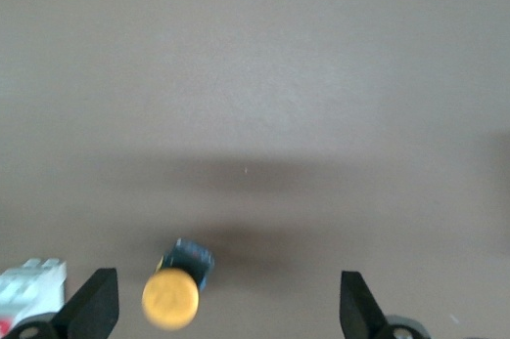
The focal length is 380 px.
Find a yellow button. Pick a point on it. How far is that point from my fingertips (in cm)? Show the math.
Where the fingertips would meet: pixel (233, 280), depth ~ 16.4 cm
Yellow button: pixel (169, 293), depth ~ 25.8 cm
Forward = object depth - fingertip depth = 25.8 - 16.4 = 9.4 cm
Right of the fingertips ~ -5.0 cm
Down from the fingertips ~ 4.3 cm
Straight-line distance = sqrt(forward**2 + right**2 + down**2) = sqrt(9.4**2 + (-5.0)**2 + 4.3**2) = 11.5 cm
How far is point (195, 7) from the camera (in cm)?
32.4
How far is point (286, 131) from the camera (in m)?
0.328
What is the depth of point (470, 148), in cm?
32.8
